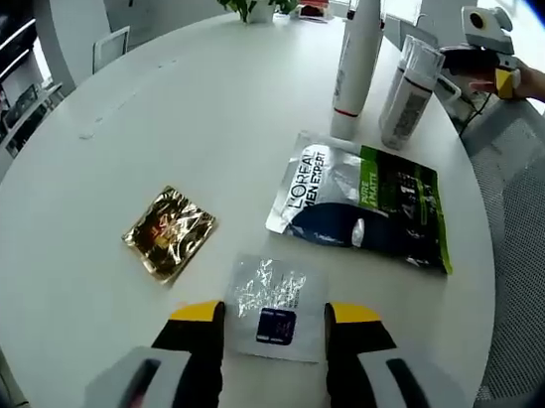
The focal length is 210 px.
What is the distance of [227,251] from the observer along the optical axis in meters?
0.143

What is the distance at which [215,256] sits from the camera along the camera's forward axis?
0.141 meters

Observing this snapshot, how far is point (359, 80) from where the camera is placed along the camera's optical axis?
0.482 feet

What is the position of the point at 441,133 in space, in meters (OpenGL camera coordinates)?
(0.261, 0.112, -0.234)

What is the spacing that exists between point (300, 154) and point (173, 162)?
12.4cm

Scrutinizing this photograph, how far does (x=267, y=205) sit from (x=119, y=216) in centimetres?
13.8

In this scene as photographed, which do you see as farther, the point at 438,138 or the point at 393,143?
the point at 438,138

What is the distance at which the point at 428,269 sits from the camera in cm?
13.1

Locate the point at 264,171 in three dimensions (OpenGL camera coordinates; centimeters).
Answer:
(-0.7, 2.8, -18.1)

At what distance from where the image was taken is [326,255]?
0.141 meters

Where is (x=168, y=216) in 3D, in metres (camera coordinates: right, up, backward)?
(-0.085, -0.010, -0.156)

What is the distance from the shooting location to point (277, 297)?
126mm

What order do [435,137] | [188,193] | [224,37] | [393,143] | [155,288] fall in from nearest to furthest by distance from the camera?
[155,288], [188,193], [393,143], [435,137], [224,37]

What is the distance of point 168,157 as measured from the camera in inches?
7.59

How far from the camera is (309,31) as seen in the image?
0.553 metres

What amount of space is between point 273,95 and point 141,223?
21.9cm

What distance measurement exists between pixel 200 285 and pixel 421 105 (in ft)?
0.796

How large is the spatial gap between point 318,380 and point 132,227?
0.603ft

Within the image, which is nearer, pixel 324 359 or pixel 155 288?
pixel 324 359

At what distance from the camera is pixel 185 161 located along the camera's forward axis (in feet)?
0.621

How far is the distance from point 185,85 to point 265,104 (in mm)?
157

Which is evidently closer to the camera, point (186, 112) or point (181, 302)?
point (181, 302)

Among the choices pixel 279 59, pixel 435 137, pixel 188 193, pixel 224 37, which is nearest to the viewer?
pixel 188 193
